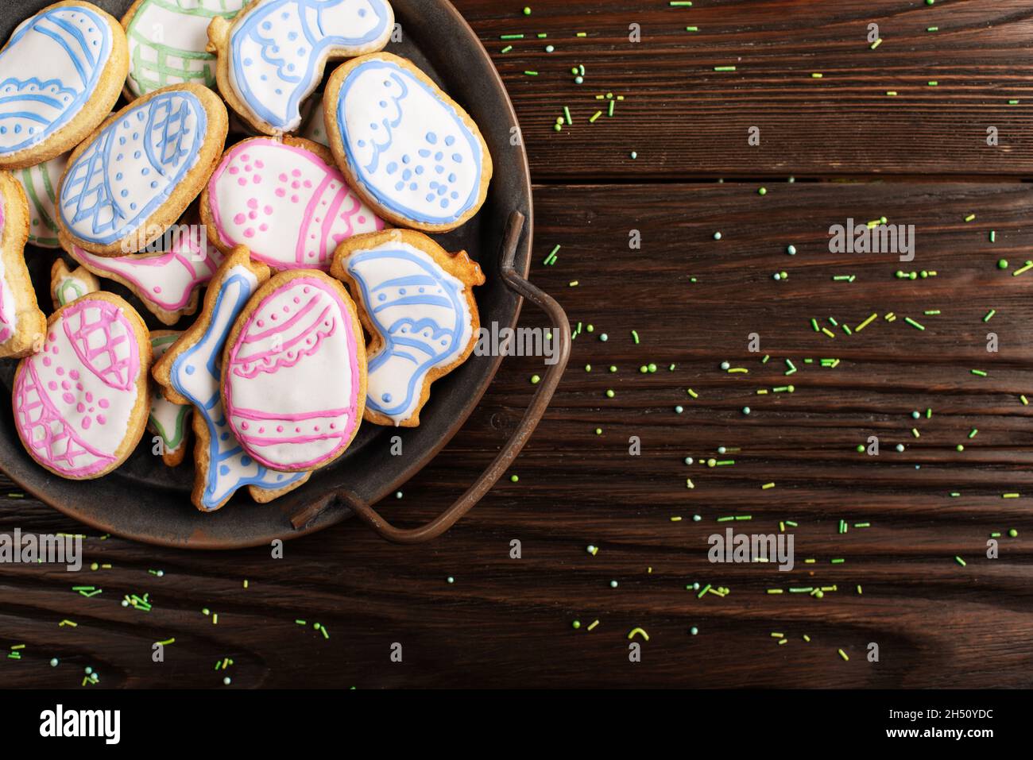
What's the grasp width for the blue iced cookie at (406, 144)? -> 1.8 inches
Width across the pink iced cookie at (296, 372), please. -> 1.9 inches
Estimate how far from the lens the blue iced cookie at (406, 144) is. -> 13.9 inches
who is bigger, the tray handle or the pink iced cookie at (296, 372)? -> the tray handle
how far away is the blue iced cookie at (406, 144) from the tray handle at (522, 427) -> 4.2 inches
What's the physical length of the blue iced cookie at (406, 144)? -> 2.7 inches
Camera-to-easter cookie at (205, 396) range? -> 14.0 inches
